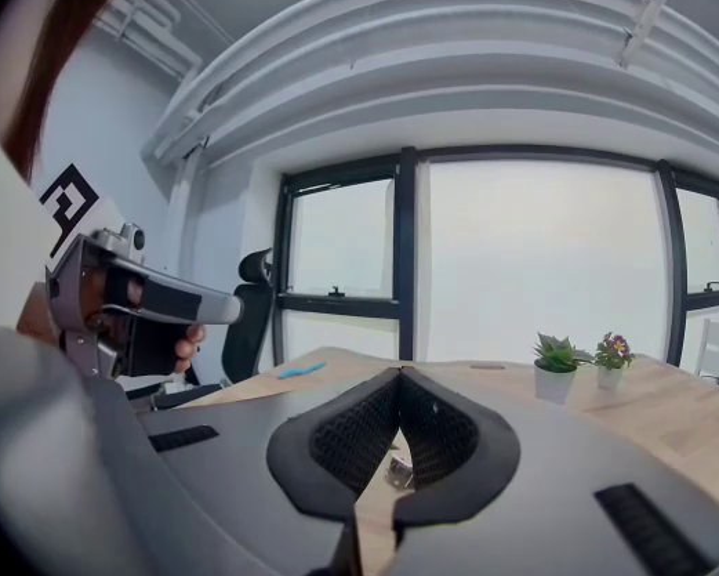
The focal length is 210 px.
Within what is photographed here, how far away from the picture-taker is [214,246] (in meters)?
1.348

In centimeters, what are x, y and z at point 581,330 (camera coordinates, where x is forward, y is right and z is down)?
(70.0, 111.5, 25.7)

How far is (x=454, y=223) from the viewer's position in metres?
0.983

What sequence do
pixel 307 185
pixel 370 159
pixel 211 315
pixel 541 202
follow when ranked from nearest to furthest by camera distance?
pixel 211 315
pixel 541 202
pixel 370 159
pixel 307 185

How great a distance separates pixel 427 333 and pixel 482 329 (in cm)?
29.4

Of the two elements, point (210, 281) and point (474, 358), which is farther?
point (210, 281)

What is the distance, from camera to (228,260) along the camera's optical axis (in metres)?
1.259

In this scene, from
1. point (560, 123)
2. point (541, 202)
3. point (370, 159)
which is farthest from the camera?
point (370, 159)

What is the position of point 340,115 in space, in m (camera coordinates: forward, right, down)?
(0.894, -0.136, -0.895)

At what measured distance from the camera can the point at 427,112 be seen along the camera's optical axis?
0.698 metres

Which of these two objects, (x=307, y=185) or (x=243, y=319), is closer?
(x=243, y=319)

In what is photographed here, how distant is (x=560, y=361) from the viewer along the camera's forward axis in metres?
0.328

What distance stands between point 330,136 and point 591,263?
152.5 centimetres

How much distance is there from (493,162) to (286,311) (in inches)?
63.19

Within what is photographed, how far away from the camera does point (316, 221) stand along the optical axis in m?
1.332

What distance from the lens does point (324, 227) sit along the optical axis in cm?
130.5

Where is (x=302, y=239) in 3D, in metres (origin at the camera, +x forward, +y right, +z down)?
(1.390, -0.389, -0.321)

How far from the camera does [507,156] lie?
80.9 centimetres

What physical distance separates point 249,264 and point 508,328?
1.361m

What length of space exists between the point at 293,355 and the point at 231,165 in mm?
1447

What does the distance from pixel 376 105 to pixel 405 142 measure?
0.816 feet

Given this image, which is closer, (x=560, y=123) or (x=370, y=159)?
(x=560, y=123)

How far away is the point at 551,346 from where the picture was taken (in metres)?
0.369
